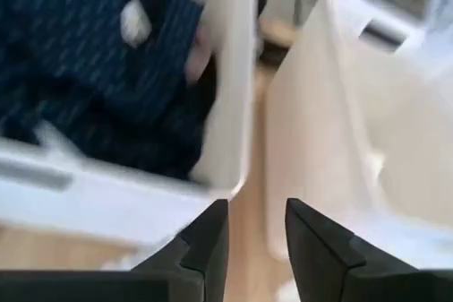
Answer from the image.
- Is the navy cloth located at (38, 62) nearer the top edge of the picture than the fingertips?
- Yes.
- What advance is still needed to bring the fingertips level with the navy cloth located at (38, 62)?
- That'd be 133 mm.
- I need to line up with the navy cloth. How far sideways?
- It comes to 154 mm to the left.
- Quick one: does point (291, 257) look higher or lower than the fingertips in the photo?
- In the photo, point (291, 257) appears lower than the fingertips.
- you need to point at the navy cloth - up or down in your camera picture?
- Move the hand up.
